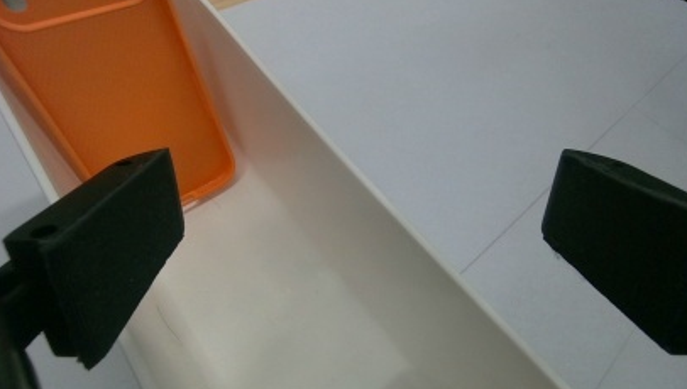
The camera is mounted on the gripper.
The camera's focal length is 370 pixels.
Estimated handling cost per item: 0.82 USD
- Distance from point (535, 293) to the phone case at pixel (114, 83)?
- 26.5 centimetres.
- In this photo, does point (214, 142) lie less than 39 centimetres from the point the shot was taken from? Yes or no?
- Yes.
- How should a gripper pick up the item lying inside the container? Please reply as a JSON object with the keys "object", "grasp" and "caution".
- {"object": "orange phone case", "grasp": "pinch one raised edge between the fingers", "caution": "avoid striking the container walls and use gentle force"}
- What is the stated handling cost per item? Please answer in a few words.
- 0.82 USD
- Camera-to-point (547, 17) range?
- 39.5 centimetres.
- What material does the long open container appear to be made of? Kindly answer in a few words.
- Most likely smooth plastic.
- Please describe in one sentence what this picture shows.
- The picture shows an orange phone case resting at one end of a long, otherwise empty white bin on a pale surface, with two dark gripper fingers in the foreground.
